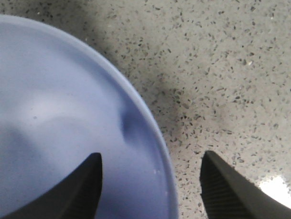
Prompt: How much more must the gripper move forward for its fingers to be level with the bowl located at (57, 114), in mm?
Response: 48 mm

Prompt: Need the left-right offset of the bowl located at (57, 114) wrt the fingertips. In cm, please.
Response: left 6.5 cm

